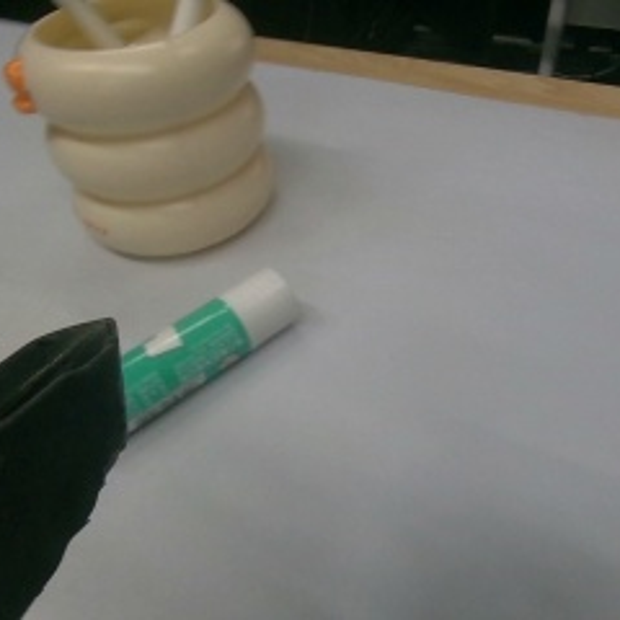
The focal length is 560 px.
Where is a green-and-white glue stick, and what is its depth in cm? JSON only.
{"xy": [218, 334], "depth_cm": 21.1}
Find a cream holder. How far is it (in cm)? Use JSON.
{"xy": [148, 107], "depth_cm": 22.1}
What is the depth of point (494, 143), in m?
0.34
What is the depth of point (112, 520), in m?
0.18
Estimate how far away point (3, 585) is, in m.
0.06
